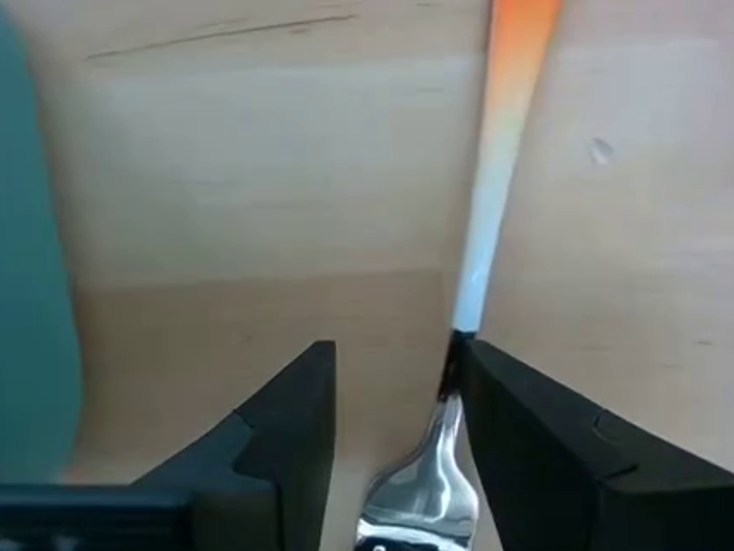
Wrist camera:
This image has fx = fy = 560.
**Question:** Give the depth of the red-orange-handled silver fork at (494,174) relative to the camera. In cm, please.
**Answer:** 11.8 centimeters

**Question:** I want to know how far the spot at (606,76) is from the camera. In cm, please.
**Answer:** 11.6 centimeters

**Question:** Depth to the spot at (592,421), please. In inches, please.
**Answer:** 2.9 inches

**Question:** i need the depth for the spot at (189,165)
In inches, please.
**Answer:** 4.7 inches

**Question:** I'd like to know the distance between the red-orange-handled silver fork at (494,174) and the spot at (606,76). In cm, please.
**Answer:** 3.0 centimeters

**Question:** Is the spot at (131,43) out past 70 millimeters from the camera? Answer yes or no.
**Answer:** yes

